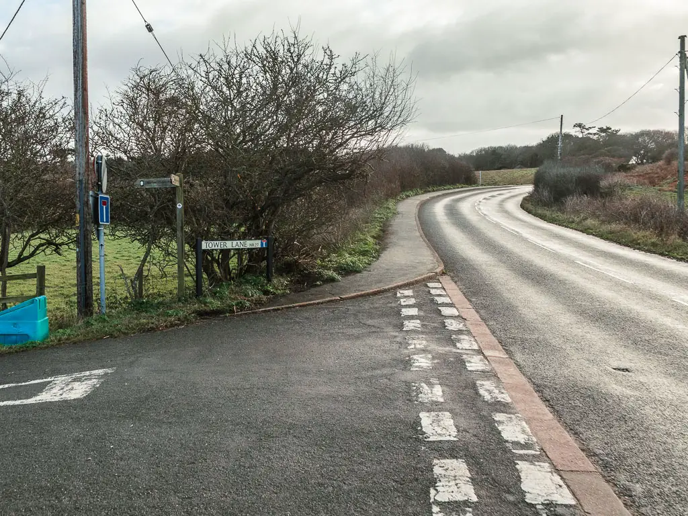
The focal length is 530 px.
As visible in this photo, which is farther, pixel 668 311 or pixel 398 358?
pixel 668 311

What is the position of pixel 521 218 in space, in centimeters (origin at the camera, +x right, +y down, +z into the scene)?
(1001, -225, 2970)

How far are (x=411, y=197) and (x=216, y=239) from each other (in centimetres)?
3441

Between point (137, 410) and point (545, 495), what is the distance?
10.5 ft

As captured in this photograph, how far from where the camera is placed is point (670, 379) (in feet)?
16.9

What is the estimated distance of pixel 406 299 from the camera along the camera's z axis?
9.29m

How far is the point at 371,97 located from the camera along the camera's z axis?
34.5 ft

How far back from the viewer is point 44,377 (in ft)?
18.7

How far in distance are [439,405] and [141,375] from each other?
309cm

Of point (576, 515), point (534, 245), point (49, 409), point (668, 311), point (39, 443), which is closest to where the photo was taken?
point (576, 515)

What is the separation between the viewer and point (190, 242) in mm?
10633

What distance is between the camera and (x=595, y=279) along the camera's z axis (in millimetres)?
11453

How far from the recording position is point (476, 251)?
53.5ft

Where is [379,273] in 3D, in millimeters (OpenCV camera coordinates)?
(820, 360, 12023)

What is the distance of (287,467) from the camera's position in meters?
3.32

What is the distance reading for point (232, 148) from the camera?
9.69 metres

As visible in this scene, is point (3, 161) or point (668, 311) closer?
point (668, 311)

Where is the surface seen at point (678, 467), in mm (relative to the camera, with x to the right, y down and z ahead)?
(2128, 1333, 3357)

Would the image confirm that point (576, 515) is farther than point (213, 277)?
No

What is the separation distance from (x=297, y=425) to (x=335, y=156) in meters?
7.08

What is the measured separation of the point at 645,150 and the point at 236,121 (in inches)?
2537

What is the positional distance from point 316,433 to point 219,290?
6.15 metres

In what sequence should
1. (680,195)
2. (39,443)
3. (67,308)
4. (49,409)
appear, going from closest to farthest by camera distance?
(39,443)
(49,409)
(67,308)
(680,195)
